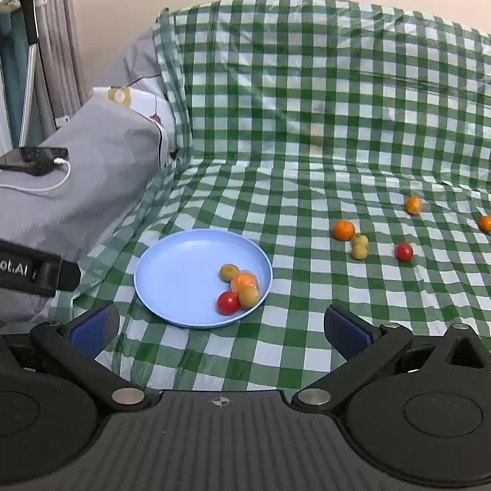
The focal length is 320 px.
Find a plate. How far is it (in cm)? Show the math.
Position in the image: (178, 283)
Opposite edges: (134, 278), (272, 278)
Apparent span = 272 - 134 = 138 px
Physical span ≈ 19.8 cm
Distance from the camera = focal length · physical span / apparent span = 320 · 19.8 / 138 = 45.9 cm
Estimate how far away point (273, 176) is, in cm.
71.1
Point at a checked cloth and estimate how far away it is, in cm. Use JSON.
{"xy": [317, 112], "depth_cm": 71.8}
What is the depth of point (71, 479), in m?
0.033
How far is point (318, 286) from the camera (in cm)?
45.1
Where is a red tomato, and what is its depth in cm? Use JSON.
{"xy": [228, 301], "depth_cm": 40.6}
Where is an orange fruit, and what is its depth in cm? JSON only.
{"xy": [343, 230], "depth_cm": 52.6}
